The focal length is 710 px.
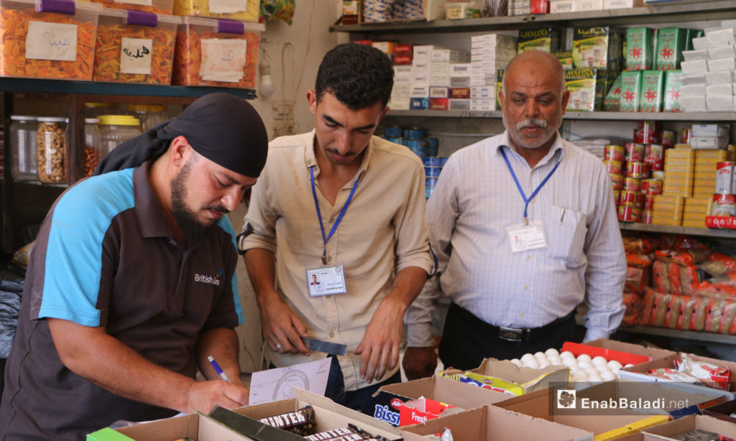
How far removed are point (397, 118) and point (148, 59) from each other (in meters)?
2.45

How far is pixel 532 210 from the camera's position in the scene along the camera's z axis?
290 centimetres

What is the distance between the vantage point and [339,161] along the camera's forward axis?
2.17m

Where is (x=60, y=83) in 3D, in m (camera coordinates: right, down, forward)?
(-1.17, -0.52, 2.68)

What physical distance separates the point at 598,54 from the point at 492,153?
51.7 inches

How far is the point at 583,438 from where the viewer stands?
1359 mm

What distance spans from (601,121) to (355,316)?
8.55 feet

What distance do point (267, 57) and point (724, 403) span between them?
3.39m

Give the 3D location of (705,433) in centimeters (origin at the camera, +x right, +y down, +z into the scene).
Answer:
(75, 48, 158)

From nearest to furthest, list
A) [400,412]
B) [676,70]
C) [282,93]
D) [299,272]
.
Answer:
[400,412] < [299,272] < [676,70] < [282,93]

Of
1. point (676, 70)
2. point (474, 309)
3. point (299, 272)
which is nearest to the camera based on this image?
point (299, 272)

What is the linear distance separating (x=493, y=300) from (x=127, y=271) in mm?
1606

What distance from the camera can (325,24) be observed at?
491 centimetres

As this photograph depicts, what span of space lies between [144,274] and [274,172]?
2.37 ft

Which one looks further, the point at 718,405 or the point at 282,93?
the point at 282,93

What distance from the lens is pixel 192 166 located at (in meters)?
1.74

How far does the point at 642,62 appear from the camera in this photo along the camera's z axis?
3.84m

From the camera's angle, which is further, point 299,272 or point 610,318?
point 610,318

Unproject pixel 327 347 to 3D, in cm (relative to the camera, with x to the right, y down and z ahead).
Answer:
(-13, 41, 227)

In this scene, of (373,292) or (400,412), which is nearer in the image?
(400,412)

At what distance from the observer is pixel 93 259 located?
1.62 meters

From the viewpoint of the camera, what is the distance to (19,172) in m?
2.82

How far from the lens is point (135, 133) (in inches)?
119
